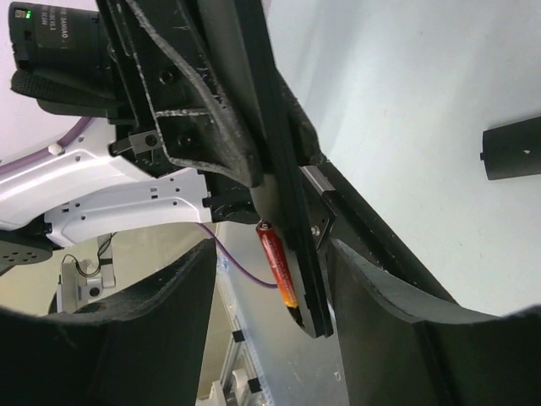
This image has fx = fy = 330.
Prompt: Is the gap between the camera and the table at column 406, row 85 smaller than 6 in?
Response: nope

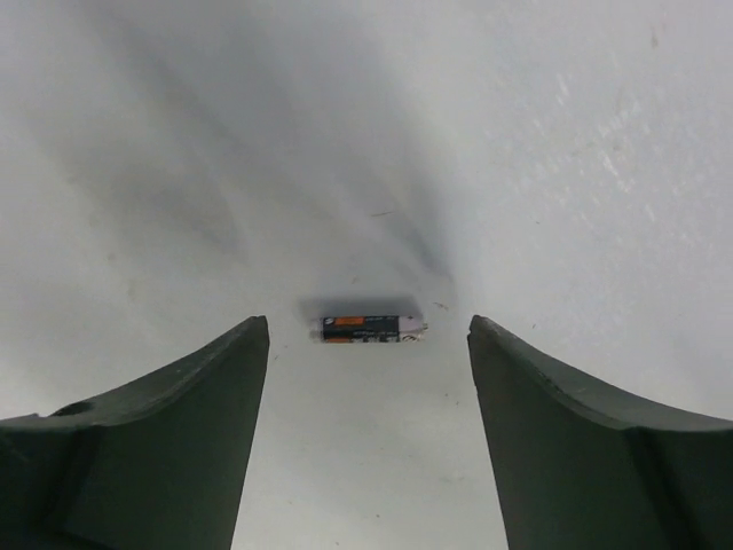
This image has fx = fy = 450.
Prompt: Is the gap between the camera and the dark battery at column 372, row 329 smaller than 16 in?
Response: yep

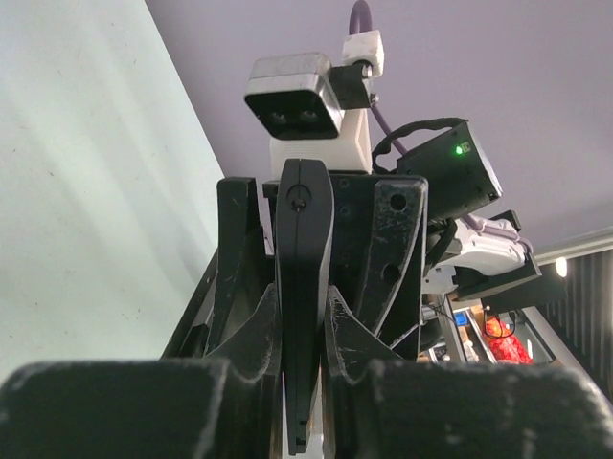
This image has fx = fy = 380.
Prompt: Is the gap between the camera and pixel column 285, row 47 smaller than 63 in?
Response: yep

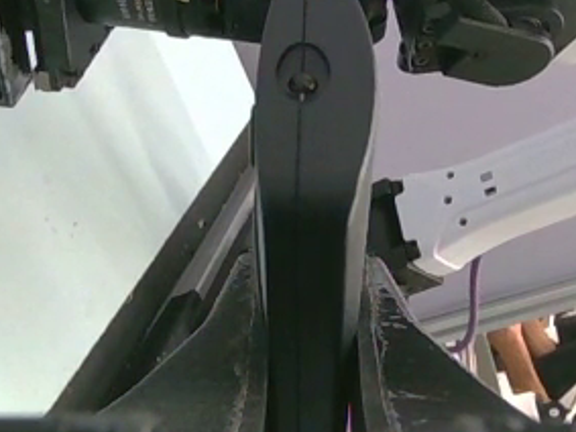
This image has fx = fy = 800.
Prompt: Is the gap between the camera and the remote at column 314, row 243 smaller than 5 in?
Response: yep

